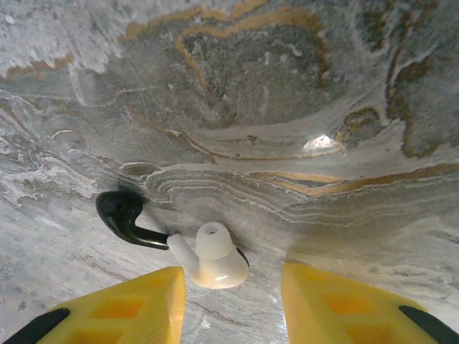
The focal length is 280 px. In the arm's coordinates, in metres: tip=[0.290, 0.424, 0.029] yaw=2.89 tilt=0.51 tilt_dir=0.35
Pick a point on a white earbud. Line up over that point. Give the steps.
White earbud: at (217, 266)
Going straight down, the gripper lands at: (235, 274)
Error right in the image ≈ -0.006 m
Error up in the image ≈ 0.004 m
Image right, in the arm's axes = (cos(yaw), sin(yaw)) = (cos(2.89), sin(2.89)) = (-0.969, 0.249)
Image up, in the arm's axes = (-sin(yaw), cos(yaw)) = (-0.249, -0.969)
Move = error right · image right + error up · image up = -0.006 · (-0.969, 0.249) + 0.004 · (-0.249, -0.969) = (0.005, -0.005) m
Target = tip + move = (0.290, 0.424) + (0.005, -0.005) = (0.295, 0.419) m
Distance to move = √(0.005² + (-0.005)²) = 0.007 m
Lined up already (within 0.02 m)? 0.007 < 0.02, so yes
